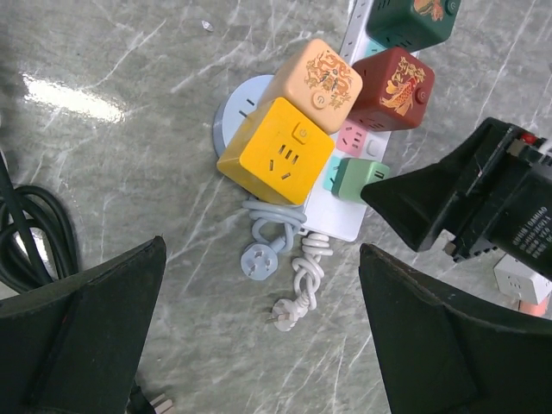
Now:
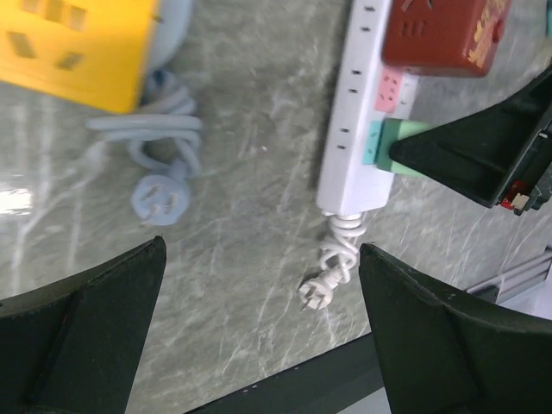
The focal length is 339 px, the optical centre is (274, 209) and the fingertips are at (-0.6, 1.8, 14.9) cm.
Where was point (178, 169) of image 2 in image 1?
[278, 244]
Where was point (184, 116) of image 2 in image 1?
[300, 212]
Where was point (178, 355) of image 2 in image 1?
[217, 395]
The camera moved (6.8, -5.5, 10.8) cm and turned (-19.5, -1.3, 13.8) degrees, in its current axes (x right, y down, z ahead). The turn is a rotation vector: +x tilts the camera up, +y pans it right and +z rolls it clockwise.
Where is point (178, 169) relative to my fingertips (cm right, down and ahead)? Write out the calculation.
Same point in image 1: (278, 244)
Lens distortion: small
Corrected for the turn = (278, 244) rotated by (19.5, 1.3, -13.8) degrees = (280, 125)
Shift in x = 280 - 178 = 102 px
Pixels from centre = 280 - 274 = 6 px
Depth = (focal length * move right - pixels from centre * move ahead) / shift = (339 * 6.8 - 6 * 10.8) / 102 = (2305.2 - 64.8) / 102 = 2240.4 / 102 = 22.0 cm
Right of the camera = (x - centre x) * depth / focal length = (178 - 274) * 22.0 / 339 = -6.2 cm
Down from the camera = (y - centre y) * depth / focal length = (169 - 209) * 22.0 / 339 = -2.6 cm
Offset = (right, down, depth) - fingertips = (-6.2, -2.6, 22.0) - (-0.6, 1.8, 14.9) = (-5.6, -4.4, 7.1) cm
If I closed now, would that point be between the fingertips? no
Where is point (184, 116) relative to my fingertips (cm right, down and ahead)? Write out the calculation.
Same point in image 1: (300, 212)
Lens distortion: small
Corrected for the turn = (300, 212) rotated by (19.5, 1.3, -13.8) degrees = (295, 85)
Shift in x = 295 - 184 = 111 px
Pixels from centre = 295 - 274 = 21 px
Depth = (focal length * move right - pixels from centre * move ahead) / shift = (339 * 6.8 - 21 * 10.8) / 111 = (2305.2 - 226.8) / 111 = 2078.4 / 111 = 18.7 cm
Right of the camera = (x - centre x) * depth / focal length = (184 - 274) * 18.7 / 339 = -5.0 cm
Down from the camera = (y - centre y) * depth / focal length = (116 - 209) * 18.7 / 339 = -5.1 cm
Offset = (right, down, depth) - fingertips = (-5.0, -5.1, 18.7) - (-0.6, 1.8, 14.9) = (-4.4, -6.9, 3.8) cm
If I closed now, would that point be between the fingertips? no
